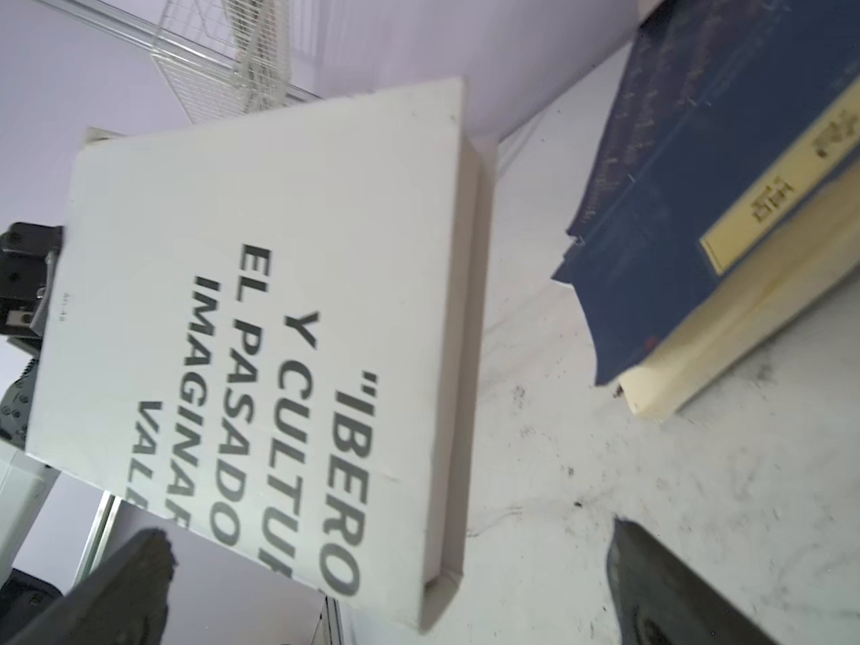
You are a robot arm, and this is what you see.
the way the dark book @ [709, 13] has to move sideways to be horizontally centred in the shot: left.
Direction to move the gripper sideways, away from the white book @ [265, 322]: right.
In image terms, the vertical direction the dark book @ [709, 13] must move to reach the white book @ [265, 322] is down.
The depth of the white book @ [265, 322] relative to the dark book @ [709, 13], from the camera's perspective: closer.
